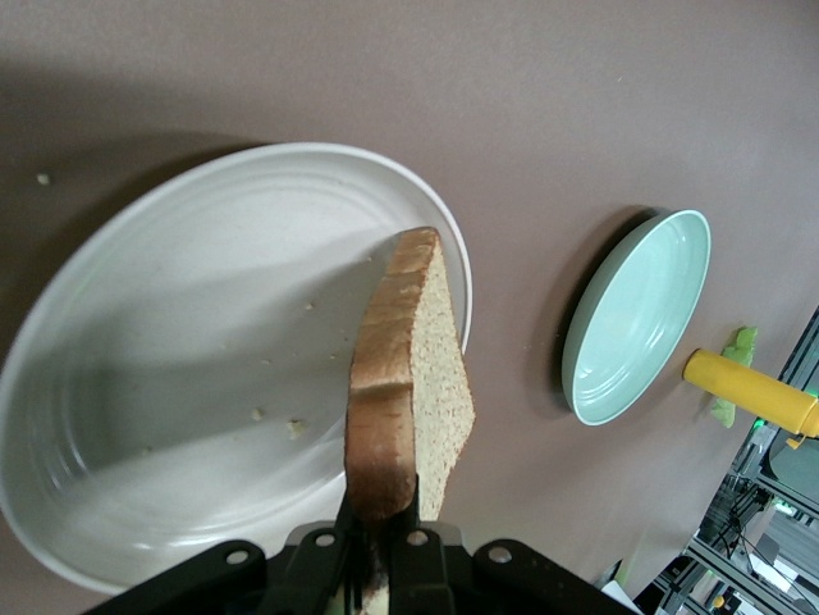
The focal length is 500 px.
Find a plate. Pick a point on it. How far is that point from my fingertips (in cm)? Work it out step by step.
Where the fingertips would meet: pixel (382, 500), depth ≈ 16.4 cm
Plate: pixel (174, 378), depth ≈ 19.5 cm
Forward = object depth − fingertip depth = 19.5 − 16.4 = 3.1 cm
Right of the fingertips ≈ -8.4 cm
Down from the fingertips ≈ -3.6 cm
Straight-line distance = √(forward² + right² + down²) = √(3.1² + (-8.4)² + (-3.6)²) = 9.7 cm
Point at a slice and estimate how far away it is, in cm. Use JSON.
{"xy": [411, 415], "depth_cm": 12.5}
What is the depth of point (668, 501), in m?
0.953
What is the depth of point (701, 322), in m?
0.622
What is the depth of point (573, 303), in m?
0.388
